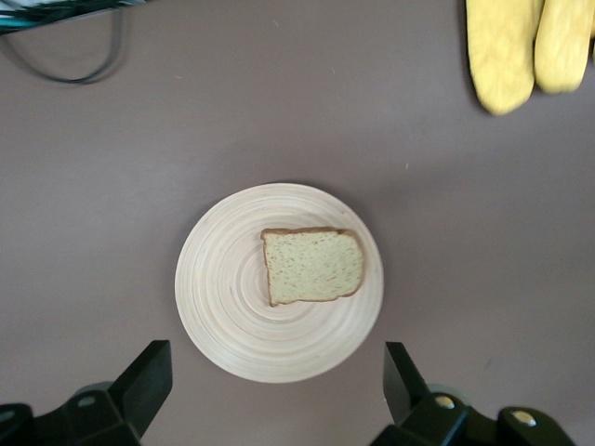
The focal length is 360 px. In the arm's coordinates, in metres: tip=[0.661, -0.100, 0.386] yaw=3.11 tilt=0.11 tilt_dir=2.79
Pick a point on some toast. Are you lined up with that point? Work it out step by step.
Toast: at (311, 266)
Where the gripper would land: (268, 241)
Error right in the image ≈ 0.061 m
Error up in the image ≈ -0.039 m
Image right, in the arm's axes = (cos(yaw), sin(yaw)) = (cos(3.11), sin(3.11)) = (-1.000, 0.032)
Image up, in the arm's axes = (-sin(yaw), cos(yaw)) = (-0.032, -1.000)
Move = error right × image right + error up × image up = 0.061 × (-1.000, 0.032) + (-0.039) × (-0.032, -1.000) = (-0.060, 0.041) m
Target = tip + move = (0.661, -0.100) + (-0.060, 0.041) = (0.601, -0.059) m
Length of the move = √((-0.060)² + 0.041²) = 0.073 m
Lined up (within 0.02 m)? 0.073 ≥ 0.02, so no
